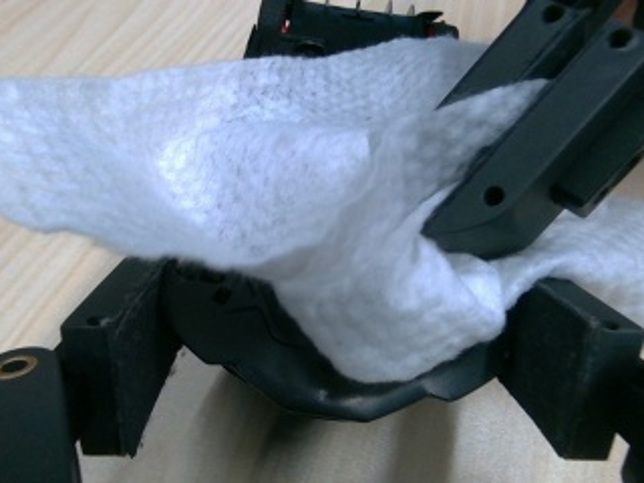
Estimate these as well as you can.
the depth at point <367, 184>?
I'd estimate 74 mm.
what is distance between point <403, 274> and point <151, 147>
About 58 mm apart.
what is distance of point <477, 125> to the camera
63 mm or so.
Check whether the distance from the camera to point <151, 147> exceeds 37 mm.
Yep
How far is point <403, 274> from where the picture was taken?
It's 62 mm away.
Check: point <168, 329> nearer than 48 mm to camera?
Nope
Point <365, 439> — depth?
It's 111 mm away.
